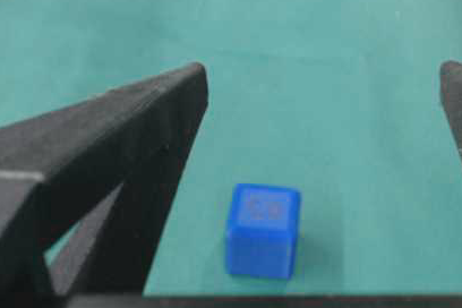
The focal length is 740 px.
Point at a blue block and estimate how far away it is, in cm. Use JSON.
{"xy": [262, 231], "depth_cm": 40.0}
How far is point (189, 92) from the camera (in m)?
0.146
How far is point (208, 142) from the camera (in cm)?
50.1
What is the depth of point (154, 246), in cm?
13.2
